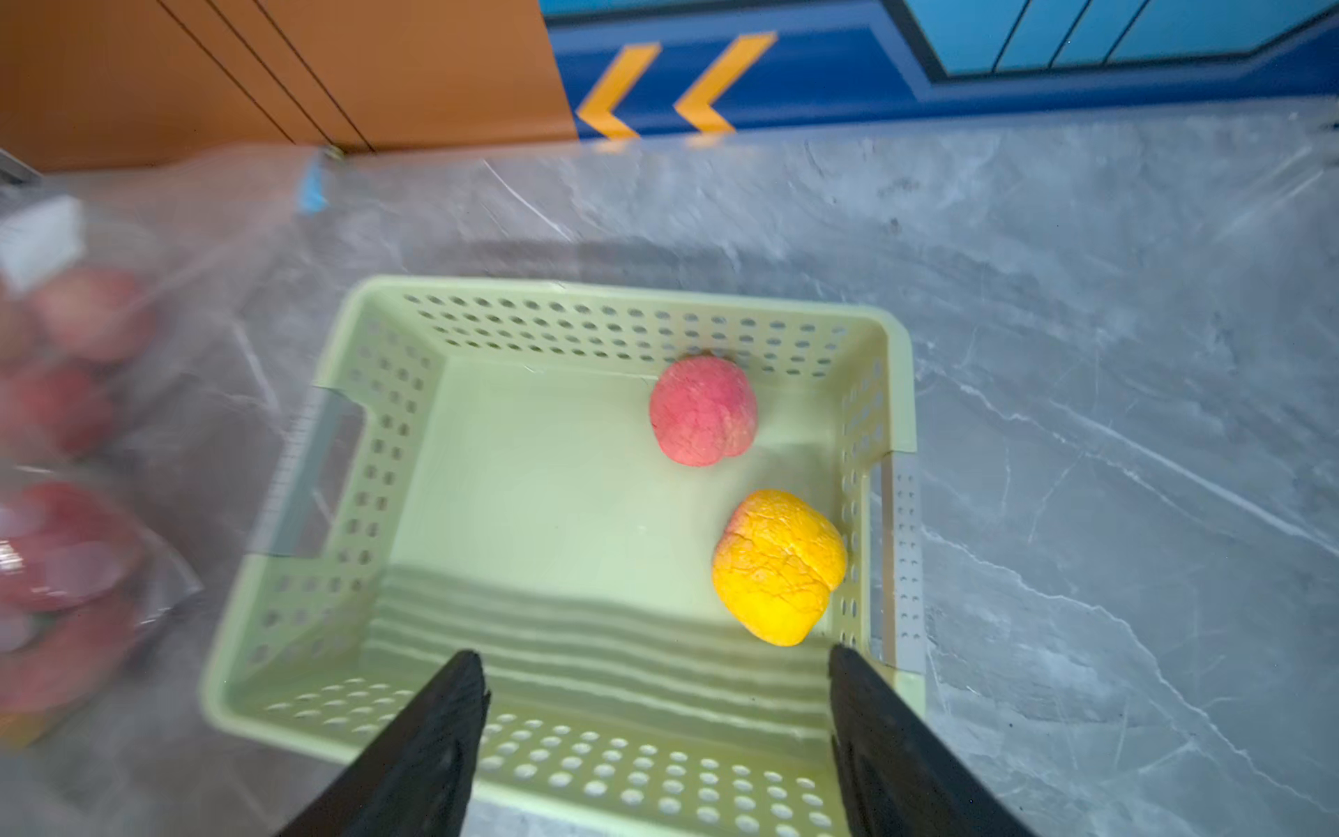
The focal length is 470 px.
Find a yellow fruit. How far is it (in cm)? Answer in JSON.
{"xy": [778, 565], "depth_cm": 21.8}
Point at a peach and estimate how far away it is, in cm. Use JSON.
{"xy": [704, 402], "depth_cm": 24.4}
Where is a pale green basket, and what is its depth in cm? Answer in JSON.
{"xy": [523, 536], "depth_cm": 28.9}
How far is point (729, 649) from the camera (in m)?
0.26
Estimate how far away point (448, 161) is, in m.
0.40
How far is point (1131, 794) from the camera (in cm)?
21.9
